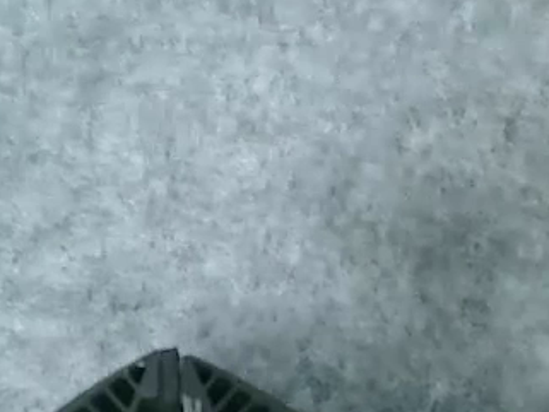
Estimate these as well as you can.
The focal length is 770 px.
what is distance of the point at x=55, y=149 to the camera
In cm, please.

16.8 cm, roughly.

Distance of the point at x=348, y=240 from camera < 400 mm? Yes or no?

yes

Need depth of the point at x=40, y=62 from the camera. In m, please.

Roughly 0.175 m from the viewpoint.

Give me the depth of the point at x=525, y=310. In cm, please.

Looks like 17.1 cm.

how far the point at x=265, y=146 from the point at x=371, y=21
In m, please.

roughly 0.045 m

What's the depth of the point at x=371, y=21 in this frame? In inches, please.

Estimated at 7.6 in.

